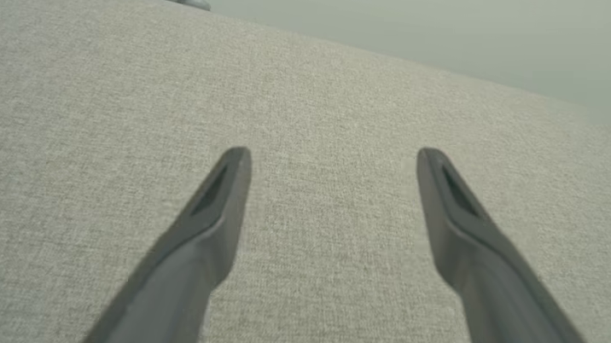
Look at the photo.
Please verify whether the lens is less than 10 inches from pixel (24, 221). (Y/N)
Y
Which of pixel (416, 270) and pixel (588, 159) is at the front, depth-wise?
Pixel (416, 270)
In this picture, how far from the camera is pixel (187, 9) (inches)? Roughly is fine.
Approx. 12 inches
Pixel (128, 15) from pixel (536, 49), distance (inches)? Roughly is fine.
Approx. 24 inches
Which is closest to the camera between pixel (128, 15) and pixel (20, 99)?
Pixel (20, 99)
